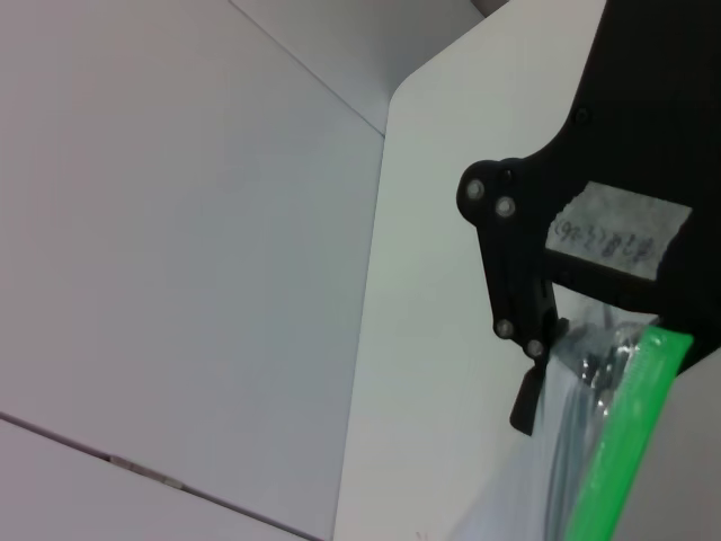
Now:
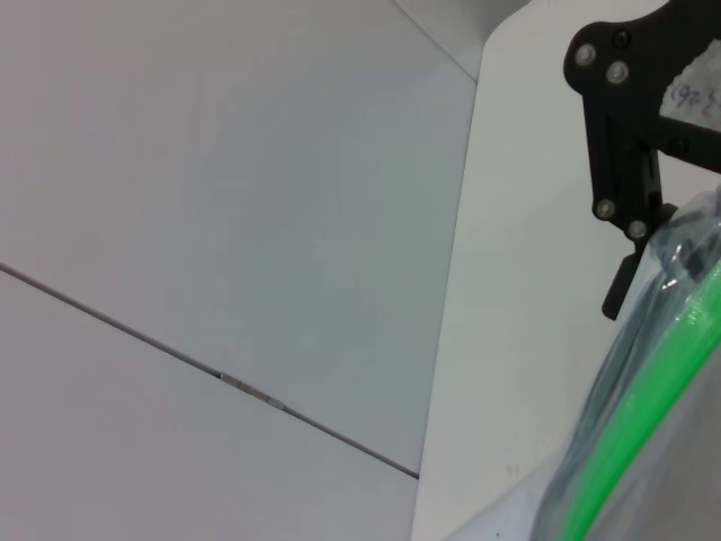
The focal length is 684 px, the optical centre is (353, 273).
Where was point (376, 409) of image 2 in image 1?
[284, 478]
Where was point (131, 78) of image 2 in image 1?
[13, 151]
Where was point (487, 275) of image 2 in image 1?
[394, 332]
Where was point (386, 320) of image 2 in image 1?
[294, 383]
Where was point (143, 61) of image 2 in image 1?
[27, 133]
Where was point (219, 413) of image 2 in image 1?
[109, 499]
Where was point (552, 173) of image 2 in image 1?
[453, 229]
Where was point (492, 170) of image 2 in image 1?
[399, 226]
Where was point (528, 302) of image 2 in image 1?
[433, 360]
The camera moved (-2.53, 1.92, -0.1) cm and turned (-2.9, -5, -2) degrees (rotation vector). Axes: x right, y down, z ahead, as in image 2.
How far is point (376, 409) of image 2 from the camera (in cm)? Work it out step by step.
In image 1: (284, 478)
Lens distortion: small
Corrected for the turn = (284, 478) rotated by (2.9, 5, 2) degrees = (338, 438)
Disparity in x = 338 - 376 = -38 px
Pixels from centre = 338 - 353 = -15 px
Depth = (focal length * move right - pixels from centre * move ahead) / disparity = (684 * (-2.53) - (-15) * (-0.1)) / (-38) = (-1730.52 - 1.5) / (-38) = -1732.02 / (-38) = 45.6 cm
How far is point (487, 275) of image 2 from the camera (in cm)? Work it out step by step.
In image 1: (394, 332)
Lens distortion: small
Corrected for the turn = (394, 332) rotated by (2.9, 5, 2) degrees = (453, 300)
Disparity in x = 453 - 487 = -34 px
Pixels from centre = 453 - 353 = 100 px
Depth = (focal length * move right - pixels from centre * move ahead) / disparity = (684 * (-2.53) - 100 * (-0.1)) / (-34) = (-1730.52 - (-10)) / (-34) = -1720.52 / (-34) = 50.6 cm
